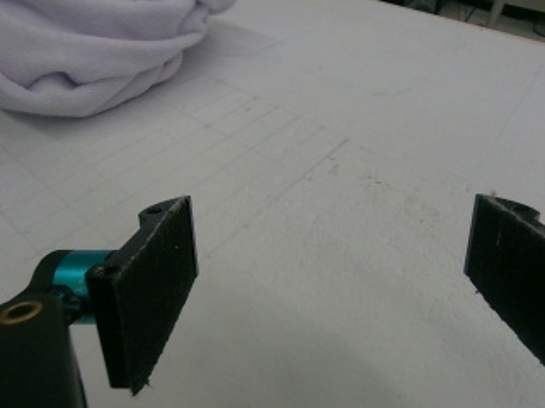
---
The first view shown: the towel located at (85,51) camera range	9 in
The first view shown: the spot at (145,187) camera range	8 in
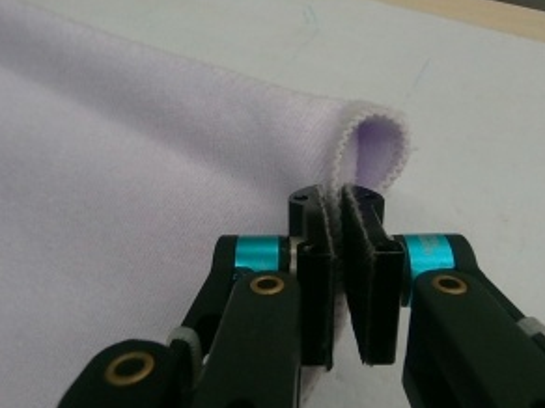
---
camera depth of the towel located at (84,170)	7 in
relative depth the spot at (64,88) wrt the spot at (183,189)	1 in
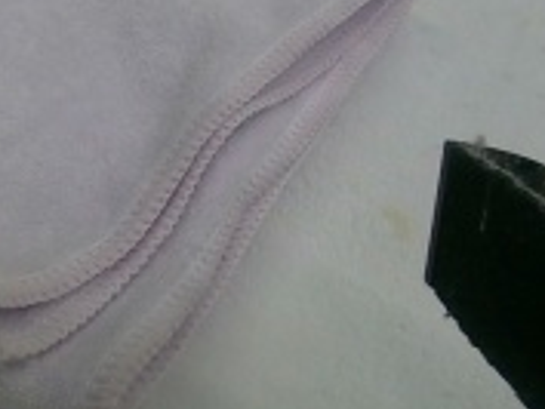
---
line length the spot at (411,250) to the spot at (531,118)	3 in
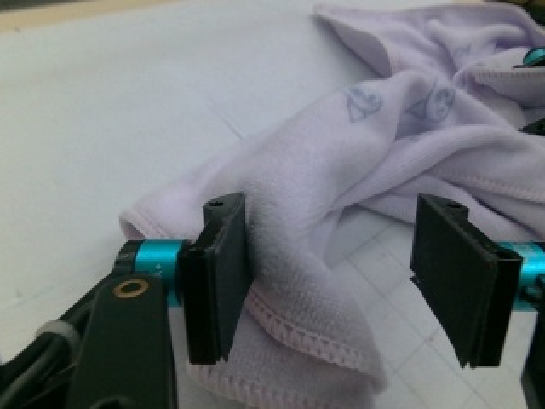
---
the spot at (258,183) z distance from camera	4 in
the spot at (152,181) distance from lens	7 in
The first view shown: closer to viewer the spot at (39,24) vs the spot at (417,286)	The spot at (417,286)
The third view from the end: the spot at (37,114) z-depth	8 in
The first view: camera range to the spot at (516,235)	3 in
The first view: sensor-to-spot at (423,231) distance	7 in
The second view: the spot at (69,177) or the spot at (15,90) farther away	The spot at (15,90)
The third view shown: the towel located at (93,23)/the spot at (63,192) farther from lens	The towel located at (93,23)
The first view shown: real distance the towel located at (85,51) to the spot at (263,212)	6 in
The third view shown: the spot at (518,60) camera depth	9 in
